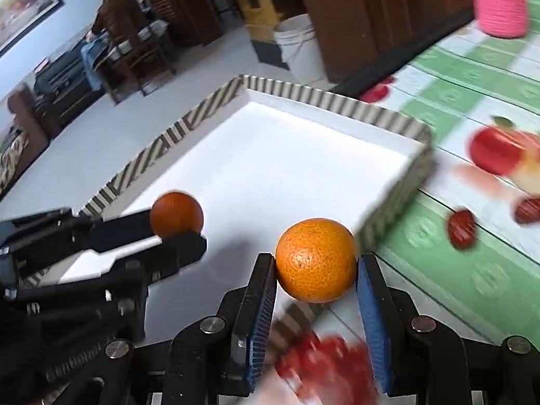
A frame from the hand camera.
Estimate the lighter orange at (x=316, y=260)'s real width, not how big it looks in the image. 3.0cm.
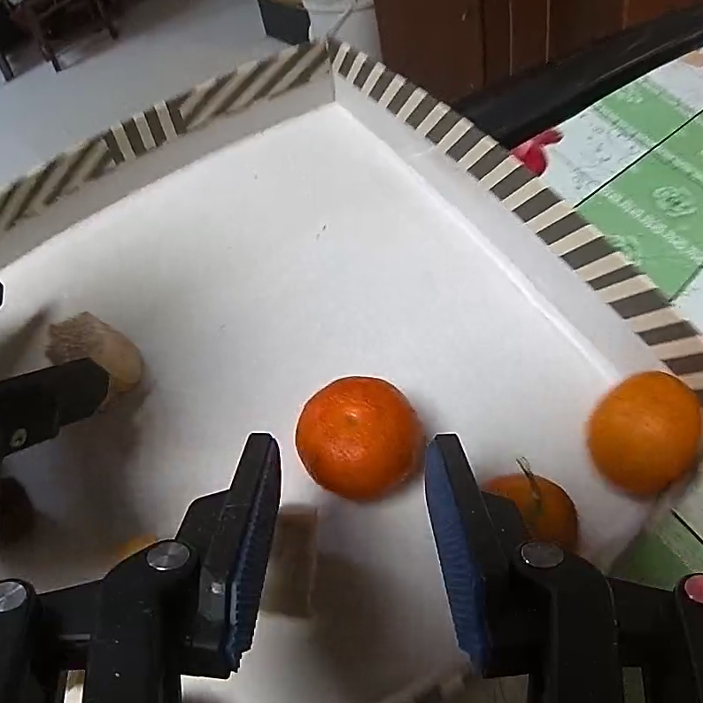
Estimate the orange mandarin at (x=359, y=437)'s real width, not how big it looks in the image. 3.2cm.
